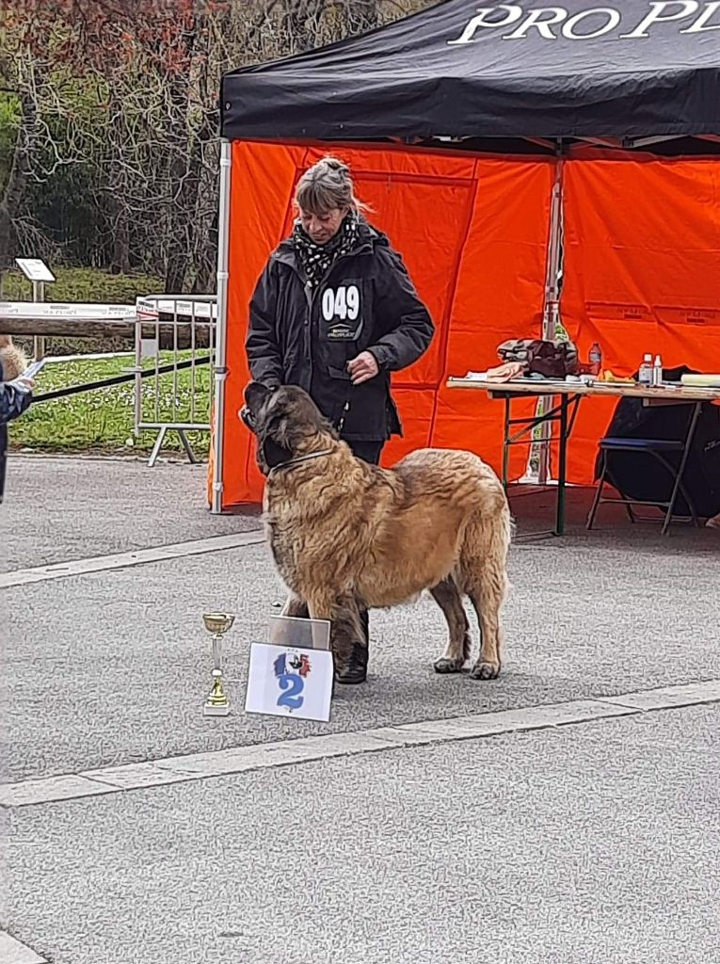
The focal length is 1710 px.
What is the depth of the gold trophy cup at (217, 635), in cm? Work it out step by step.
Opposite edges: (218, 612), (218, 716)
True span ≈ 38.7 cm
Span in pixels = 716 - 612 = 104 px
Depth = focal length * true span / span in pixels = 1710 * 38.7 / 104 = 636.3 cm
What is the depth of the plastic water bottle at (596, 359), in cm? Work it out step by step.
Opposite edges: (595, 342), (595, 375)
True span ≈ 23.6 cm
Span in pixels = 375 - 342 = 33 px
Depth = focal length * true span / span in pixels = 1710 * 23.6 / 33 = 1222.9 cm
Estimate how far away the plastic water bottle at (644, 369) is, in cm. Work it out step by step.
Opposite edges: (646, 353), (644, 384)
True span ≈ 20.0 cm
Span in pixels = sqrt((646 - 644)^2 + (384 - 353)^2) = 31 px
Depth = focal length * true span / span in pixels = 1710 * 20.0 / 31 = 1103.2 cm
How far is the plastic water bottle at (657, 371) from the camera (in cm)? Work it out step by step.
Opposite edges: (658, 355), (657, 386)
True span ≈ 20.3 cm
Span in pixels = sqrt((658 - 657)^2 + (386 - 355)^2) = 31 px
Depth = focal length * true span / span in pixels = 1710 * 20.3 / 31 = 1119.8 cm
